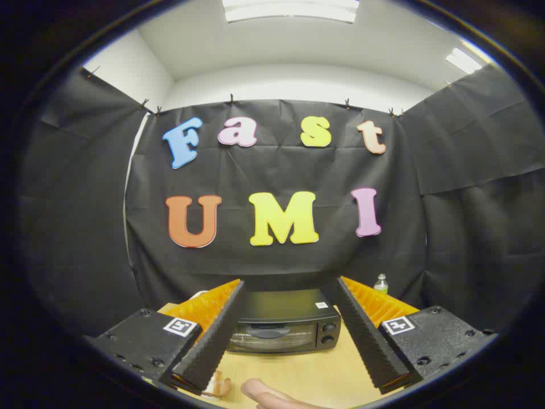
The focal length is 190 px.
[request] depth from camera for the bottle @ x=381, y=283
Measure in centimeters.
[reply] 57.2
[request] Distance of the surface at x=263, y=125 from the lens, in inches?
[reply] 42.8
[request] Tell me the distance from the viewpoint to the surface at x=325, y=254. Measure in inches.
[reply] 34.4
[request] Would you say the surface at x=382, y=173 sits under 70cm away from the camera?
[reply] No
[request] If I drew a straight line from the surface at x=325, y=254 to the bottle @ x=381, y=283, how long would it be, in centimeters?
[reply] 34.8
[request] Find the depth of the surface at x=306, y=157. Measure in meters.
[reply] 1.035
